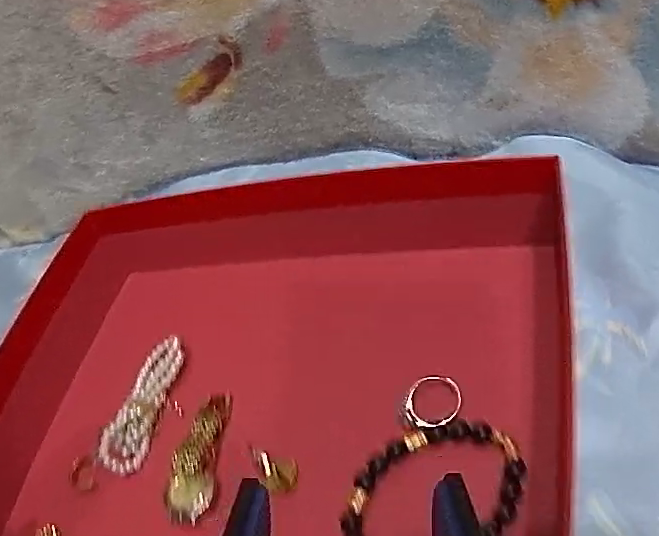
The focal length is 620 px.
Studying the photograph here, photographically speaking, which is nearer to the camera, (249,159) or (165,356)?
(165,356)

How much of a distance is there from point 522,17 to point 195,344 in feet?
0.724

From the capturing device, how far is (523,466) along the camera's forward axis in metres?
0.193

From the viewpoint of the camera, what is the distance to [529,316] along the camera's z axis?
0.789 ft

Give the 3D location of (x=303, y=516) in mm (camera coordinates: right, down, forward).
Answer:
(-10, 88, 208)

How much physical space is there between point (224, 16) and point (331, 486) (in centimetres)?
23.9

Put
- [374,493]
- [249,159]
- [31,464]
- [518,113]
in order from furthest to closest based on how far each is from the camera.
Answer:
1. [249,159]
2. [518,113]
3. [31,464]
4. [374,493]

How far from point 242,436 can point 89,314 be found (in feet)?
0.414

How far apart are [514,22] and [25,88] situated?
0.302m

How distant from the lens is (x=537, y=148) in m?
0.306

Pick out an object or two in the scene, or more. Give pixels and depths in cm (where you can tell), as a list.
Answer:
- silver ring (434, 401)
- dark bead bracelet (432, 509)
- gold watch (199, 464): 23.0 cm
- pearl bracelet (144, 409)

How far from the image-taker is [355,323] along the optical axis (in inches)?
10.50

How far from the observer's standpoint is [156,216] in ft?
1.016

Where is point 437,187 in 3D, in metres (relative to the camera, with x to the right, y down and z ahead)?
(0.045, -0.034, 0.258)

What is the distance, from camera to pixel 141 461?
0.245 meters

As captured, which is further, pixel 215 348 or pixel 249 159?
pixel 249 159

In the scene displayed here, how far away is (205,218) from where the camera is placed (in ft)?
0.995

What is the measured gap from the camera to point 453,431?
0.697ft
